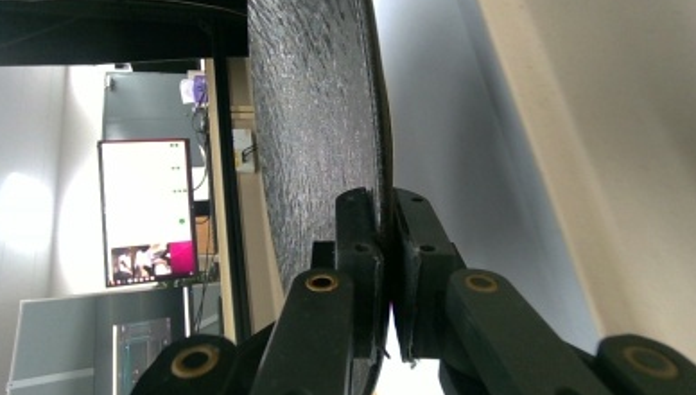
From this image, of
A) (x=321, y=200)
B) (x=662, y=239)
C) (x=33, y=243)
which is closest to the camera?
(x=662, y=239)

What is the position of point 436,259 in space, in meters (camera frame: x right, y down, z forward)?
(0.018, 0.012, 0.078)

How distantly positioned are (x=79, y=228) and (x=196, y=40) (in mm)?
2740

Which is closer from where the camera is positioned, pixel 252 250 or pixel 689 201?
pixel 689 201

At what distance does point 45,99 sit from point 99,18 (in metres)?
2.964

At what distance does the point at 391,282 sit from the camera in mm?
90

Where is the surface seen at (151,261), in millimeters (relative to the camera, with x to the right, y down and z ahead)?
(-763, 247, 1489)

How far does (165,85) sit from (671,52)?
12.140ft

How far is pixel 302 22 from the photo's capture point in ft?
0.482

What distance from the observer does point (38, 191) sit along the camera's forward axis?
10.020 ft

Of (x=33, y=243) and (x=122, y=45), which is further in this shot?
(x=33, y=243)

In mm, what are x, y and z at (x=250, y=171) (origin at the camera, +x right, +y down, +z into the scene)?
(-351, -93, 1393)

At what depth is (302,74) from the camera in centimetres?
16.2

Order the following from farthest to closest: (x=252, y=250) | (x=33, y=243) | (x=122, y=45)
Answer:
(x=33, y=243)
(x=252, y=250)
(x=122, y=45)

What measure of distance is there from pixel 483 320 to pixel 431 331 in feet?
0.070

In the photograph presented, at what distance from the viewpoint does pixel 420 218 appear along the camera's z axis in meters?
0.094

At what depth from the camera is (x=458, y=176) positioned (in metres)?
0.187

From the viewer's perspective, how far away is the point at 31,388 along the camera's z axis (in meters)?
1.602

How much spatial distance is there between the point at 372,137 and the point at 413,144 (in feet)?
0.427

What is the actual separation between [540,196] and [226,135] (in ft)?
3.557

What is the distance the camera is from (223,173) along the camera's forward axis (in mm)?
1077

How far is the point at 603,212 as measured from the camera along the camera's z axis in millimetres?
113

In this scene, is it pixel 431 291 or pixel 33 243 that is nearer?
pixel 431 291
